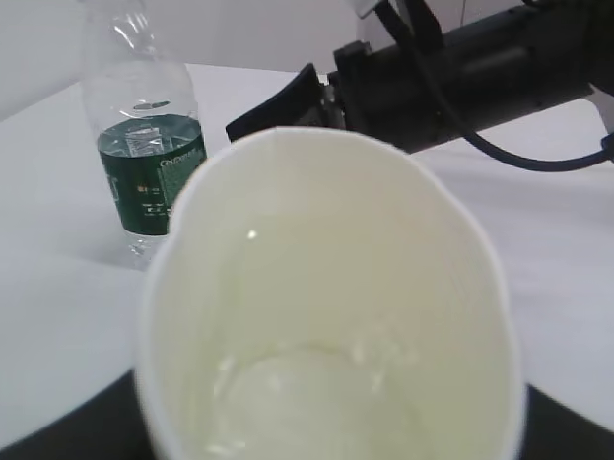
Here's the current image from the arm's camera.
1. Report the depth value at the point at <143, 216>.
10.8 inches from the camera.
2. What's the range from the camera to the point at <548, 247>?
Looks like 12.5 inches.
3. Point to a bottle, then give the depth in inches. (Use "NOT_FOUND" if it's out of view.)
<142, 140>, 9.7 inches
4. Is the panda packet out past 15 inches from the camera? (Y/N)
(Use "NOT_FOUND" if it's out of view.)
NOT_FOUND
